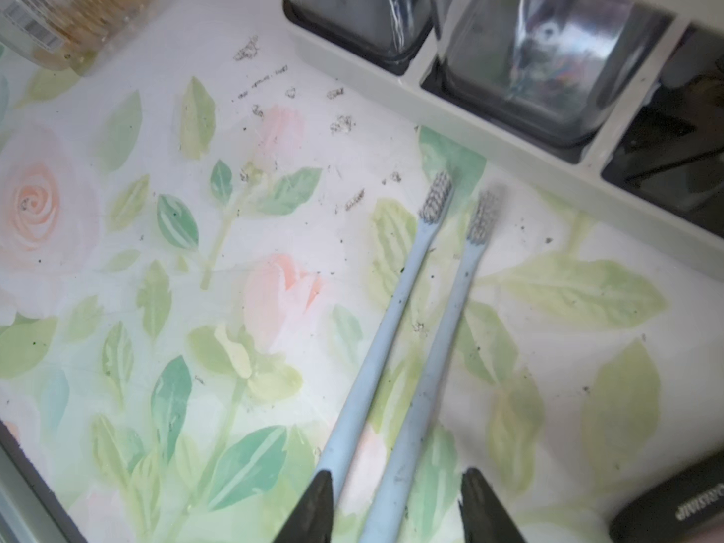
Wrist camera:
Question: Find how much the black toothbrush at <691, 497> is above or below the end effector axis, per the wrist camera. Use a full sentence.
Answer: The up/down offset of the black toothbrush at <691, 497> from the tool axis, in the gripper's frame, is 2.2 centimetres down.

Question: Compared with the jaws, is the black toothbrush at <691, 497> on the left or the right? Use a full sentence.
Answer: Compared with the jaws, the black toothbrush at <691, 497> is off to the right.

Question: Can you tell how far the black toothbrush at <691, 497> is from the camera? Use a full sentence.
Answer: The distance from the camera to the black toothbrush at <691, 497> is 11.4 centimetres.

